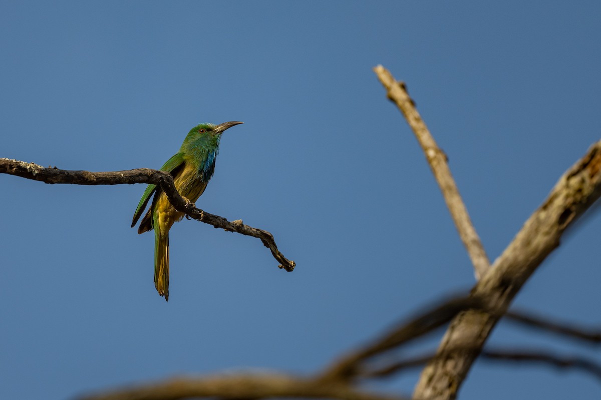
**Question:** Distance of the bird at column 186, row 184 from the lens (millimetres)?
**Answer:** Estimated at 1392 millimetres.

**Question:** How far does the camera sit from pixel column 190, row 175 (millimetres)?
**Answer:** Somewhere near 1398 millimetres.

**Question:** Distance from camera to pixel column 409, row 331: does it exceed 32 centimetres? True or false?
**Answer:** True

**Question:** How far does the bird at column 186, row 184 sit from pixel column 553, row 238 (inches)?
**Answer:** The distance is about 30.4 inches.

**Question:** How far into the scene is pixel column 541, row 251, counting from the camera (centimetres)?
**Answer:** Estimated at 71.7 centimetres.

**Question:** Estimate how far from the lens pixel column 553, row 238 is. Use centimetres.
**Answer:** Roughly 71.9 centimetres.

